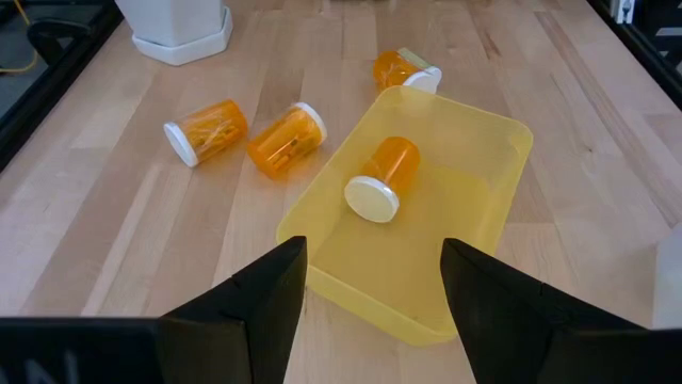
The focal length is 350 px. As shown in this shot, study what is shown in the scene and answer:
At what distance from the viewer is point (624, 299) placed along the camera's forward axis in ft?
0.840

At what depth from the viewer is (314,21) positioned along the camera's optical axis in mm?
509

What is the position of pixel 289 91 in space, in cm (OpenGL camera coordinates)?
(-6.5, 12.5, -41.1)

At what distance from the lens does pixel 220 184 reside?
1.077 feet

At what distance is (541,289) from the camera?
7.0 cm

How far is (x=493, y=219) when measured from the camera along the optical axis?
263 millimetres

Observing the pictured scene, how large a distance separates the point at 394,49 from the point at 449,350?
1.236 feet

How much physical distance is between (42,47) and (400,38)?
49.0 cm

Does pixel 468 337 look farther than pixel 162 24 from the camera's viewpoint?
No

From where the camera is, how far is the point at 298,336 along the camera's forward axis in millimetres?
245

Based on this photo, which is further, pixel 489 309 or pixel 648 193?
pixel 648 193

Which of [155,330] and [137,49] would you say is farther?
[137,49]

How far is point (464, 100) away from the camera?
15.60 inches

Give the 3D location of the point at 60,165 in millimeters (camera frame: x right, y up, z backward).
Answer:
(-288, 31, -346)

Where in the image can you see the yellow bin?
[490, 203]

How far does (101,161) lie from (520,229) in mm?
407

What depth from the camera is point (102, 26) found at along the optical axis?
1.588ft

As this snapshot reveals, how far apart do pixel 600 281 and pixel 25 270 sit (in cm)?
45.9
